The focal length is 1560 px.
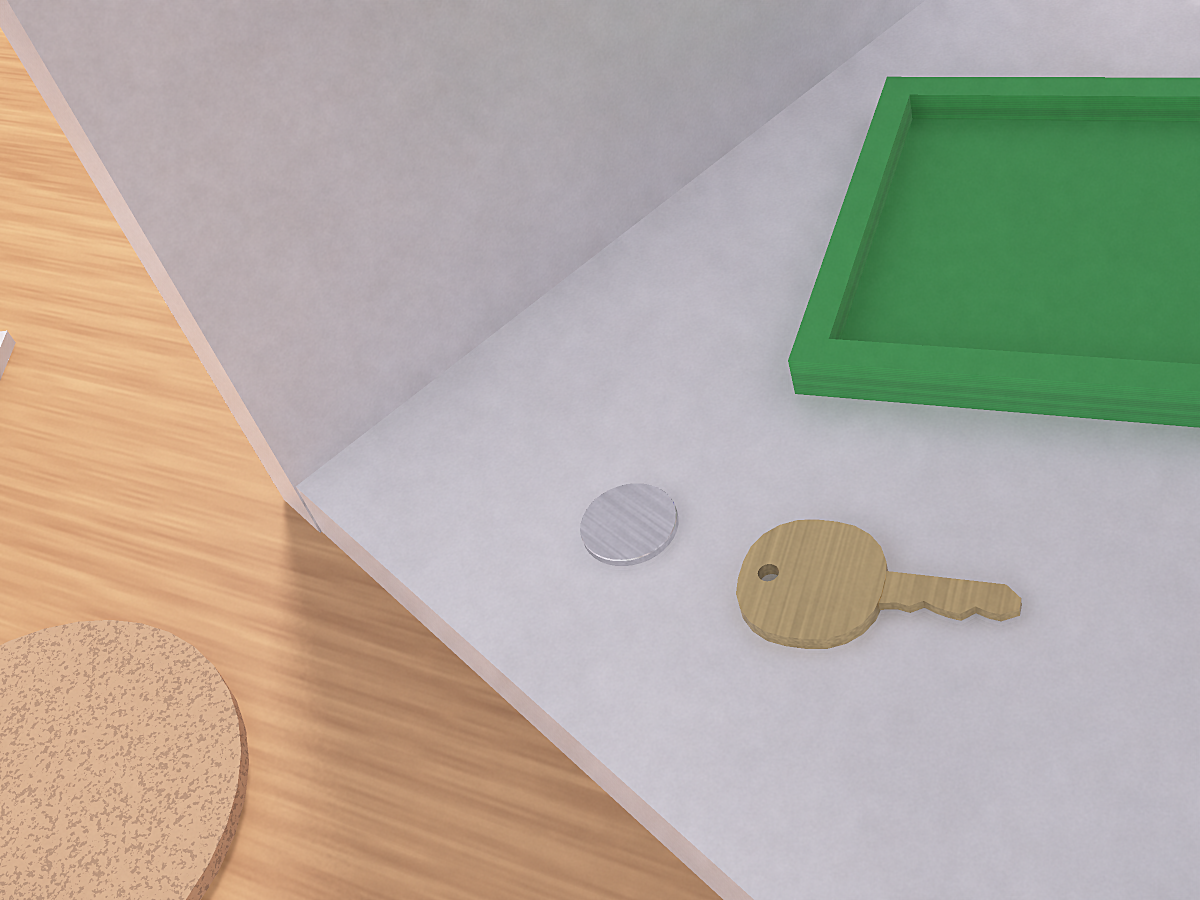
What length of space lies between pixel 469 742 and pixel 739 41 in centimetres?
17.5

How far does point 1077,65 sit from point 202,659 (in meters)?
0.244

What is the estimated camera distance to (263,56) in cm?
28.7

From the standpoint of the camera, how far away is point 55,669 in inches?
13.32

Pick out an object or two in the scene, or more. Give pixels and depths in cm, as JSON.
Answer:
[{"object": "coin", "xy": [629, 524], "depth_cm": 30.9}]

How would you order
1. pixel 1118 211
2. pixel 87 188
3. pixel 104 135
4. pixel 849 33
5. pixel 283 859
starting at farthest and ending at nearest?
pixel 87 188
pixel 849 33
pixel 1118 211
pixel 283 859
pixel 104 135

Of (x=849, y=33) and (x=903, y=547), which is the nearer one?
(x=903, y=547)

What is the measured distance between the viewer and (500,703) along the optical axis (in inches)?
12.19

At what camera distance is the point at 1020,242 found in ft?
1.095

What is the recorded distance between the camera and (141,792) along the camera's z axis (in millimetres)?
311

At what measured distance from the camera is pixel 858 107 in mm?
383

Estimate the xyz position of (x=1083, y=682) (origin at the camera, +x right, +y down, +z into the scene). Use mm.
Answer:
(82, 39, 264)

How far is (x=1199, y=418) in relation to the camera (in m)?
0.292

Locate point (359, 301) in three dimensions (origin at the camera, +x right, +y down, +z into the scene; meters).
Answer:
(-0.051, -0.031, 0.329)

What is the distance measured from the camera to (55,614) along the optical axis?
1.165ft

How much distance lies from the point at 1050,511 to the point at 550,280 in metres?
0.131

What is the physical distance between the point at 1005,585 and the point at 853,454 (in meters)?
0.045

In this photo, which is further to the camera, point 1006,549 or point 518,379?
point 518,379
